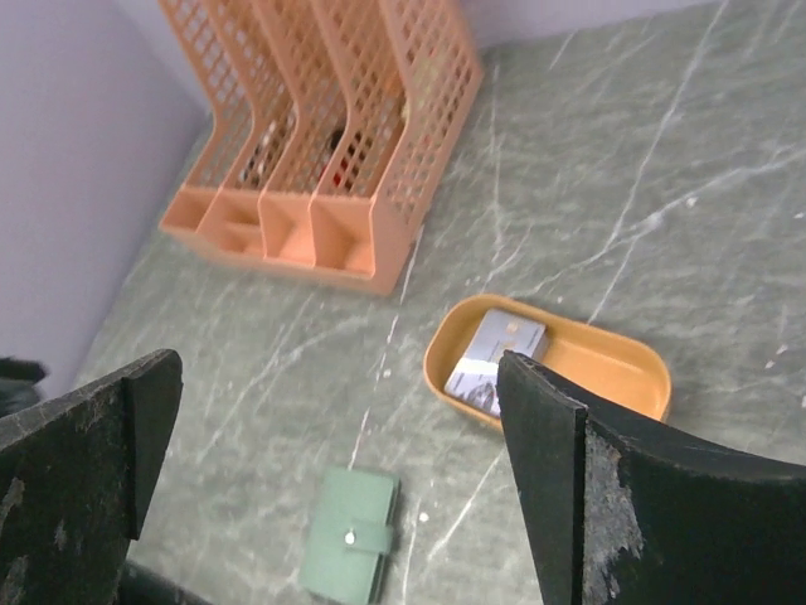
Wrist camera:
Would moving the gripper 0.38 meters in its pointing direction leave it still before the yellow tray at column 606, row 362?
no
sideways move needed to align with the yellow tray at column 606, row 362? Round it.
21 centimeters to the right
